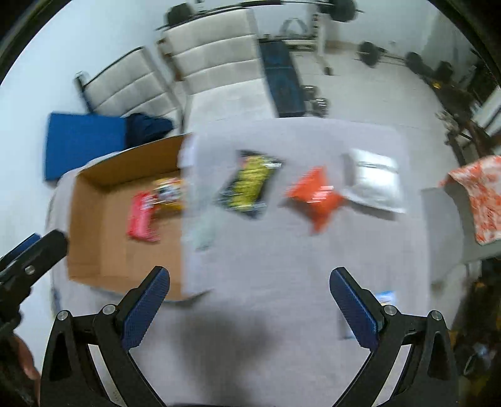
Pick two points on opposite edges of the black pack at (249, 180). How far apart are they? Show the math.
Real size ≈ 12.4 cm
Opposite edges: (237, 212), (261, 153)
Size in pixels = √((261 − 237)² + (212 − 153)²) = 64 px
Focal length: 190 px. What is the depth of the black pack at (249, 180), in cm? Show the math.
Distance = focal length × real size ÷ size in pixels = 190 × 12.4 ÷ 64 = 36.8 cm
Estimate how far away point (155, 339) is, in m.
0.307
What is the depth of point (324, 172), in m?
0.339
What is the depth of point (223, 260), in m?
0.335
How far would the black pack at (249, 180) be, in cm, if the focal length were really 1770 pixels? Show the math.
Distance = focal length × real size ÷ size in pixels = 1770 × 12.4 ÷ 64 = 342.9 cm
